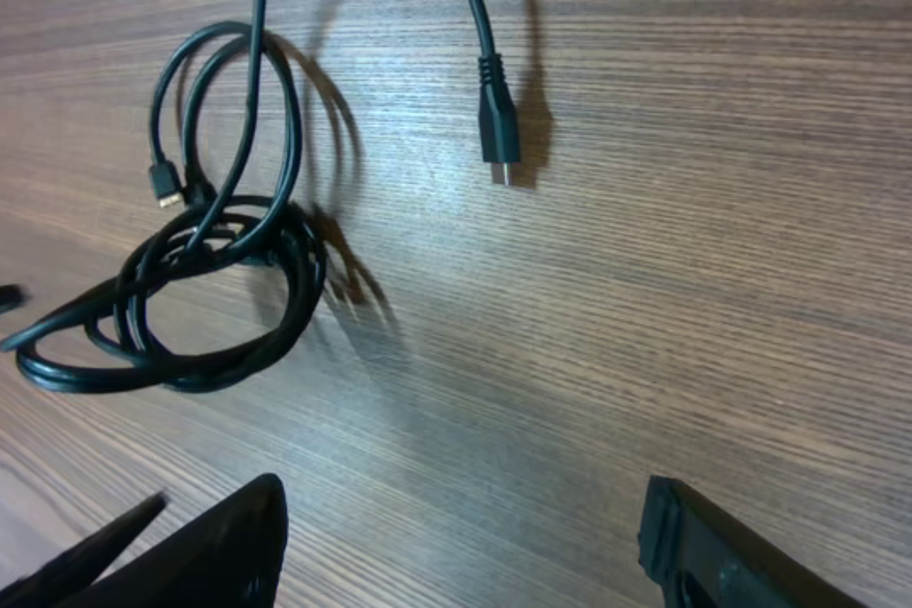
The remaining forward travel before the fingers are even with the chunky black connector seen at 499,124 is 15.6 centimeters.
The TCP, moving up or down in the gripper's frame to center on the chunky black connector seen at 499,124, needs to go 4.5 centimeters up.
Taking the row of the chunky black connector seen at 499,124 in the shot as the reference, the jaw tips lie below it.
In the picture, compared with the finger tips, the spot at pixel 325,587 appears lower.
